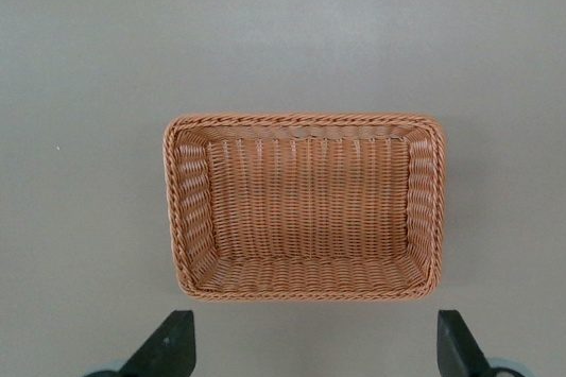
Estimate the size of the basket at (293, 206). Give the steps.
Physical span ≈ 34.0 cm
Opposite edges: (169, 207), (442, 207)
Apparent span = 442 - 169 = 273 px
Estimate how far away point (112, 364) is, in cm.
60.9
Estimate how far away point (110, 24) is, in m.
0.526
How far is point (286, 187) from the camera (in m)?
0.564
